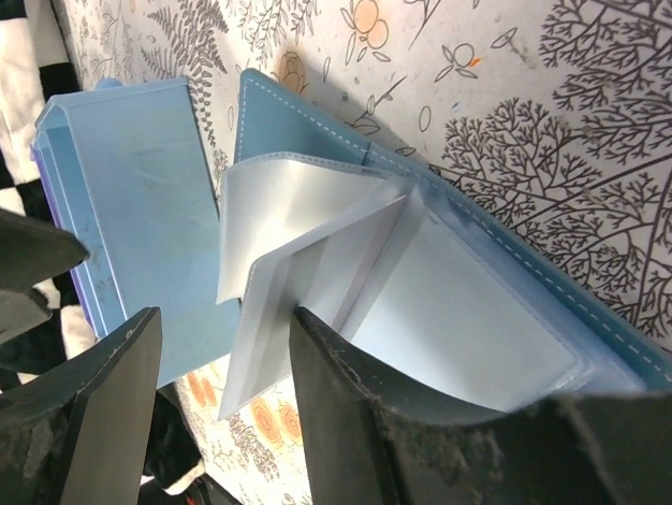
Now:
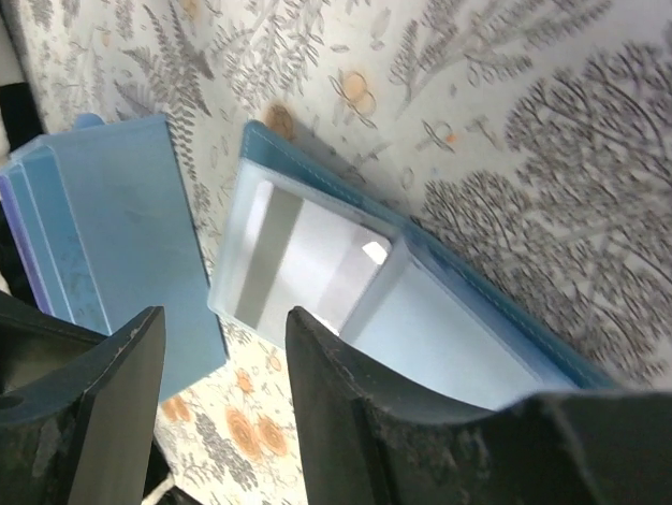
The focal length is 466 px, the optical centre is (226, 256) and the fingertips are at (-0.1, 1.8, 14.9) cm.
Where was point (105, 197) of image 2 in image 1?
[119, 161]
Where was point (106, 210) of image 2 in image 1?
[120, 175]
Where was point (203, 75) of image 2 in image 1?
[218, 28]
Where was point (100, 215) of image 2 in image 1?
[113, 180]
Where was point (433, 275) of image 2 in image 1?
[452, 232]
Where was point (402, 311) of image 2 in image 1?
[416, 276]
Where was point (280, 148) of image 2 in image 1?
[282, 99]
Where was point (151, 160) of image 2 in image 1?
[170, 125]
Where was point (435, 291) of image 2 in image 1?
[454, 251]
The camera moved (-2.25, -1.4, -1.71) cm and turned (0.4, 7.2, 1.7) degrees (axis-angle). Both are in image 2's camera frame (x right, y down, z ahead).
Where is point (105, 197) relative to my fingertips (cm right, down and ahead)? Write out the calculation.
Match in image 1: (119, 161)
Lens distortion: small
Corrected for the turn = (119, 161) rotated by (-0.4, -7.2, -1.7) degrees = (53, 165)
Disparity in x = 53 - 105 = -52 px
Pixels from centre = 53 - 226 = -173 px
Depth = (focal length * move right - pixels from centre * move ahead) / disparity = (466 * (-2.25) - (-173) * (-1.71)) / (-52) = (-1048.5 - 295.83) / (-52) = -1344.33 / (-52) = 25.9 cm
Right of the camera = (x - centre x) * depth / focal length = (105 - 226) * 25.9 / 466 = -6.7 cm
Down from the camera = (y - centre y) * depth / focal length = (197 - 256) * 25.9 / 466 = -3.3 cm
From the fingertips = (right, down, depth) - fingertips = (-6.7, -3.3, 25.9) - (-0.1, 1.8, 14.9) = (-6.6, -5.1, 11.0) cm
Between the fingers? no
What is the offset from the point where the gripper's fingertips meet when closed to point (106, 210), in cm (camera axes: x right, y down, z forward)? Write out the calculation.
Match in image 1: (120, 175)
Lens distortion: small
Corrected for the turn = (120, 175) rotated by (-0.4, -7.2, -1.7) degrees = (54, 180)
Disparity in x = 54 - 106 = -52 px
Pixels from centre = 54 - 226 = -172 px
Depth = (focal length * move right - pixels from centre * move ahead) / disparity = (466 * (-2.25) - (-172) * (-1.71)) / (-52) = (-1048.5 - 294.12) / (-52) = -1342.62 / (-52) = 25.8 cm
Right of the camera = (x - centre x) * depth / focal length = (106 - 226) * 25.8 / 466 = -6.6 cm
Down from the camera = (y - centre y) * depth / focal length = (210 - 256) * 25.8 / 466 = -2.5 cm
From the fingertips = (right, down, depth) - fingertips = (-6.6, -2.5, 25.8) - (-0.1, 1.8, 14.9) = (-6.5, -4.3, 10.9) cm
Between the fingers? no
